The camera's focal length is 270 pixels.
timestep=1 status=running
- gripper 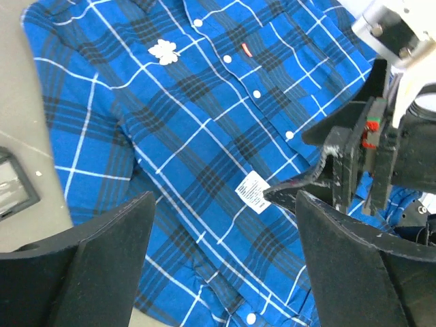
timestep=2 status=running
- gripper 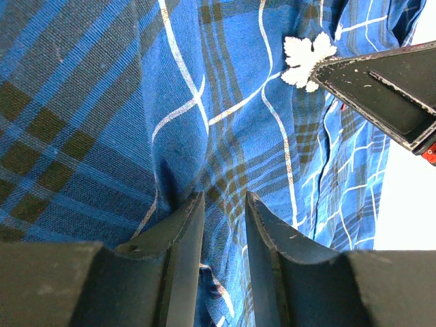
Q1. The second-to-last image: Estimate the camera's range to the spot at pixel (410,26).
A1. 136 millimeters

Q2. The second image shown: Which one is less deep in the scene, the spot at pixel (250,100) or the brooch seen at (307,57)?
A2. the spot at pixel (250,100)

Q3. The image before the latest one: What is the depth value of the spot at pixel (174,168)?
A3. 356 millimeters

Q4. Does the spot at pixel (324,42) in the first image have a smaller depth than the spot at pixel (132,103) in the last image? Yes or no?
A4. no

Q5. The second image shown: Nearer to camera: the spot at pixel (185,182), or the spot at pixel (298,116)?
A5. the spot at pixel (185,182)

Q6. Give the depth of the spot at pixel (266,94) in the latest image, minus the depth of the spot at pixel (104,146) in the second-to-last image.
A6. -171 millimeters

